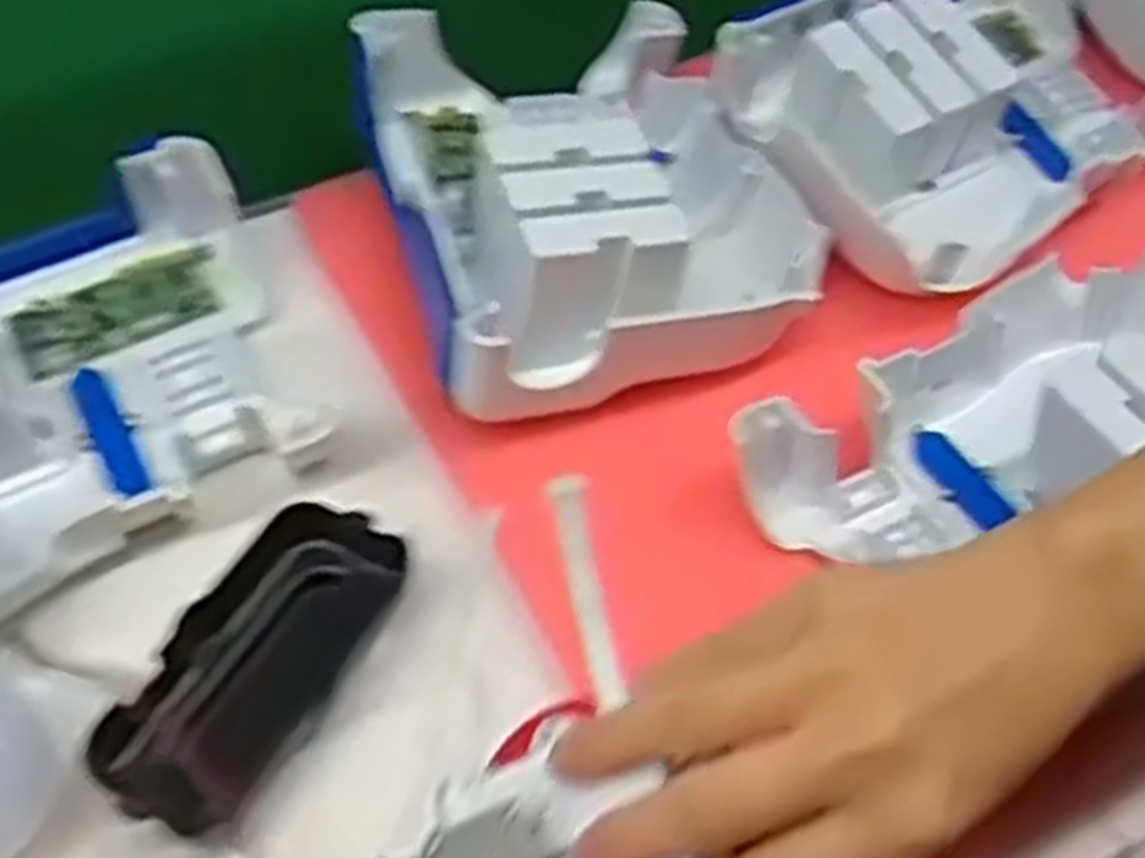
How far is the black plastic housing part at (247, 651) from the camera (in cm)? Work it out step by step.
Edge pixels: (370, 518), (133, 820)
Actual span ≈ 12.0 cm
Span in the image = sqrt((370 - 133)^2 + (820 - 518)^2) = 384 px
Focal length ≈ 1330 px
Depth = focal length * actual span / span in the image = 1330 * 12.0 / 384 = 41.6 cm
